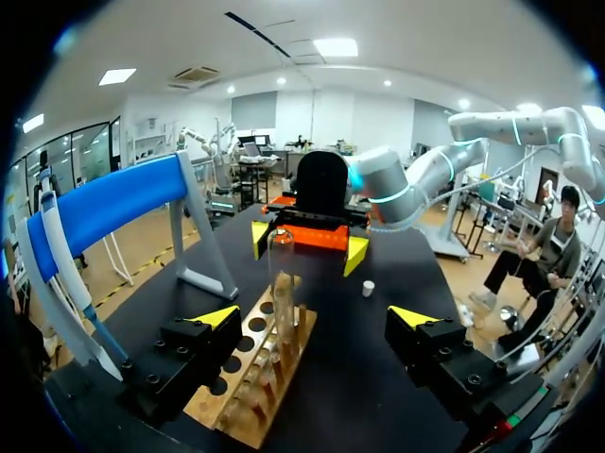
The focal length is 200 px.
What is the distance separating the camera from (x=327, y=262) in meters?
0.48

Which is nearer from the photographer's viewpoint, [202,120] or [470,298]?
[470,298]

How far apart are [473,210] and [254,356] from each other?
5.16 metres

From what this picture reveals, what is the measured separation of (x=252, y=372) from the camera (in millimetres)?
215

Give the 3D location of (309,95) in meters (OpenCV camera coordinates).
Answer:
(-0.071, -3.741, 4.395)

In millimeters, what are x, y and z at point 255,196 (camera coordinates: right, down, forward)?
(-873, -609, 2981)

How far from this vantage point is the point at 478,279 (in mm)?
1552

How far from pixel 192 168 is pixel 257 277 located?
0.26 metres

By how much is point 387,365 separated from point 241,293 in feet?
0.96

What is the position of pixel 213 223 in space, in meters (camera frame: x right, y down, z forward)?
(-0.861, -0.113, 1.597)

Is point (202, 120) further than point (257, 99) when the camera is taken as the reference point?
No

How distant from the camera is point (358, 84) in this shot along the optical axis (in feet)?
11.74

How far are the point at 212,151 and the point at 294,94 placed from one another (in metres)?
3.53

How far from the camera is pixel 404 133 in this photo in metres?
4.26

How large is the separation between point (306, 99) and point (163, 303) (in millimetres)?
5621

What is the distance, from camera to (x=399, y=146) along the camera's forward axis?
14.613 ft

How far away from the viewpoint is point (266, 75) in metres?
3.08

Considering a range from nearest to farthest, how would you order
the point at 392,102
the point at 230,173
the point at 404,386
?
the point at 404,386 < the point at 230,173 < the point at 392,102

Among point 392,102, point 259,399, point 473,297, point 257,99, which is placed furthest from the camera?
point 257,99

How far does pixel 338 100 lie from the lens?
13.665ft

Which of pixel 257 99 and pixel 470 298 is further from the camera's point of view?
pixel 257 99

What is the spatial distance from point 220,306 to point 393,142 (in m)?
5.33

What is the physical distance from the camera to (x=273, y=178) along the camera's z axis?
15.862ft
